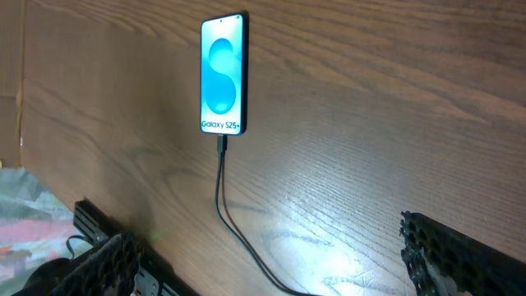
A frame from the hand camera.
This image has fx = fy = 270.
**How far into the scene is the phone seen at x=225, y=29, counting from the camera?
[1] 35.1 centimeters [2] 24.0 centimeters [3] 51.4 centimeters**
[1] 35.1 centimeters

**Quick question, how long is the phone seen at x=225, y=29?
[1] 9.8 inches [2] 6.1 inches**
[2] 6.1 inches

